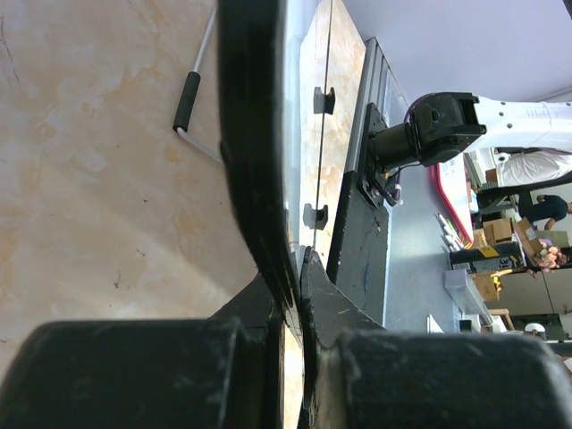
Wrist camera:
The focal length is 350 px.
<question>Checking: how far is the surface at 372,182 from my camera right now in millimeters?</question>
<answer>approx. 508 mm</answer>
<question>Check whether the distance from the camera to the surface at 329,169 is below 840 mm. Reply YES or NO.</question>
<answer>YES</answer>
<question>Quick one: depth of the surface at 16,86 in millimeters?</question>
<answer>approx. 171 mm</answer>
